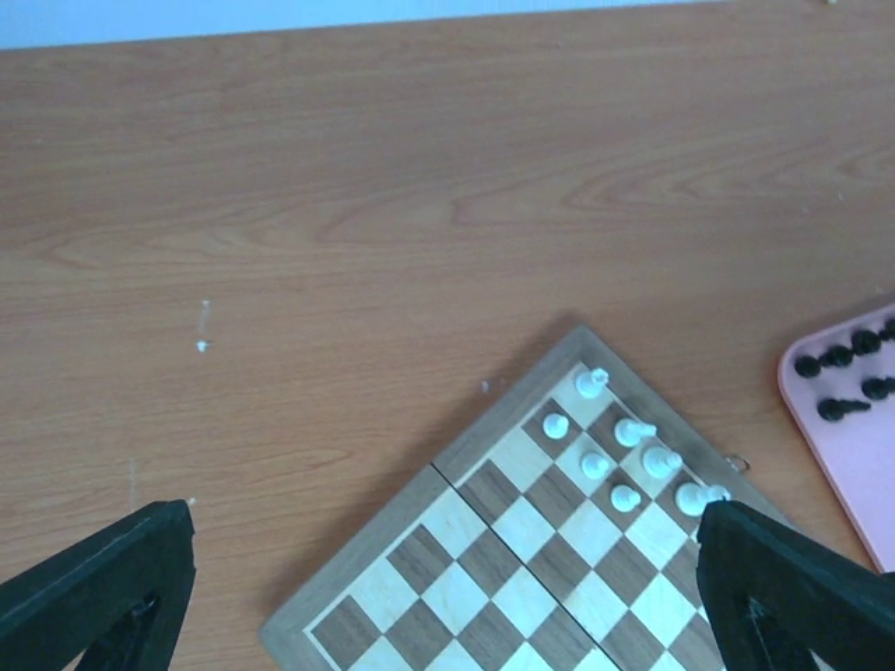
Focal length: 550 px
In the wrist view, the vertical jog that puts the tool tip in line with the board seen at (501,565) is 19.5 centimeters down.
The side offset from the fingertips to the white pawn seen at (691,496) works out to 15.5 centimeters right.
In camera coordinates, the white pawn seen at (691,496) has a depth of 34.3 centimeters.
The arm's lateral step to align the jaws with the board seen at (501,565) is 3.4 centimeters right.
The approach-axis offset between the TCP and the board seen at (501,565) is 17.3 centimeters.
